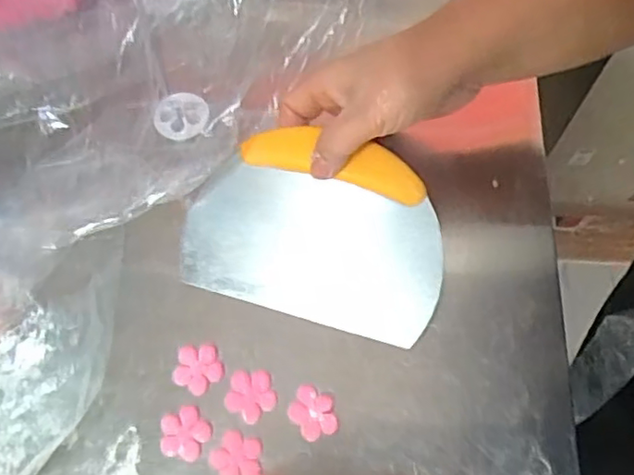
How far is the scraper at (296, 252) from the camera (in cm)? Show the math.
Edge pixels: (189, 207), (443, 280)
True span across the view ≈ 16.3 cm
Span in pixels = √((443 - 189)² + (280 - 207)²) = 264 px
Focal length ≈ 620 px
Distance from the camera = focal length × true span / span in pixels = 620 × 16.3 / 264 = 38.3 cm
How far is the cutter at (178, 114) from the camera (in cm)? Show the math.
Edge pixels: (153, 116), (209, 116)
True span across the view ≈ 3.8 cm
Span in pixels = 209 - 153 = 56 px
Distance from the camera = focal length × true span / span in pixels = 620 × 3.8 / 56 = 42.1 cm
